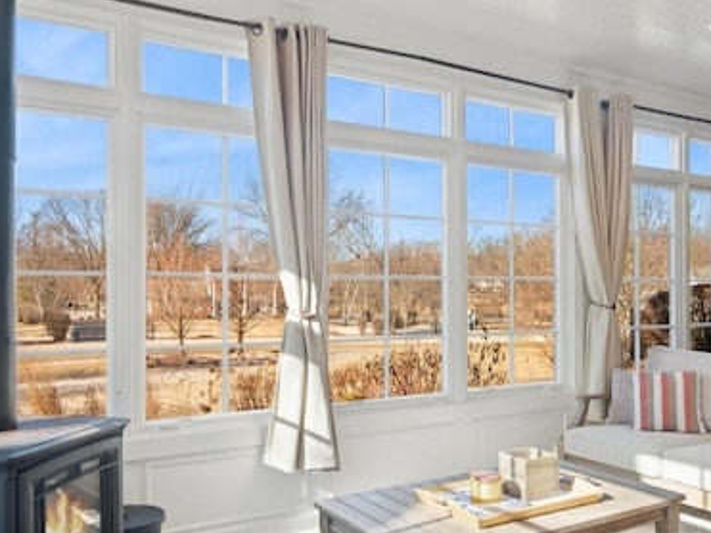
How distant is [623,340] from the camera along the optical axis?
5.00m

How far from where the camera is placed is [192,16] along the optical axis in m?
3.46

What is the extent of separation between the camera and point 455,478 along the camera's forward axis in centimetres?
290

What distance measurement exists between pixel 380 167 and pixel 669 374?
6.88ft

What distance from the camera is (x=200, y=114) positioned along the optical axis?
11.6ft

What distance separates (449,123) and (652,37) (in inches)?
51.3

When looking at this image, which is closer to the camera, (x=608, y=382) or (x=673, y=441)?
(x=673, y=441)

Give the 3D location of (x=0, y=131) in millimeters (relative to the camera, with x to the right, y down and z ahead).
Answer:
(-1183, -449, 2426)

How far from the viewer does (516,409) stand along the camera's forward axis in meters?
4.43

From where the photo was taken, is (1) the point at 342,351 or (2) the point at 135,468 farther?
(1) the point at 342,351

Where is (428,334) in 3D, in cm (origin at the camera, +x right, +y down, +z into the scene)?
(44, 41, 423)

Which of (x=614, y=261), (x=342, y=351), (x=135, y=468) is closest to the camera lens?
(x=135, y=468)

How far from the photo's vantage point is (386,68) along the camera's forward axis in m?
4.01

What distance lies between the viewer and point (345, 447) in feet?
12.6

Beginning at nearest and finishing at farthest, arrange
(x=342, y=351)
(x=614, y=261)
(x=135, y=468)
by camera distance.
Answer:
(x=135, y=468)
(x=342, y=351)
(x=614, y=261)

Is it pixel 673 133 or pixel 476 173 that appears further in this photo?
pixel 673 133

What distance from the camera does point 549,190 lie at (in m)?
4.73

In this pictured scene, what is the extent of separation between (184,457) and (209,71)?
191 cm

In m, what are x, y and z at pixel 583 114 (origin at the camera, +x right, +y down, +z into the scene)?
(1.49, -0.99, 4.62)

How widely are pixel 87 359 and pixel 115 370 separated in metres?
0.14

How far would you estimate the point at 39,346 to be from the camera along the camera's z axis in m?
3.21

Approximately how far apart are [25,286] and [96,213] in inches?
17.6

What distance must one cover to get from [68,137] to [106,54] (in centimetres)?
44
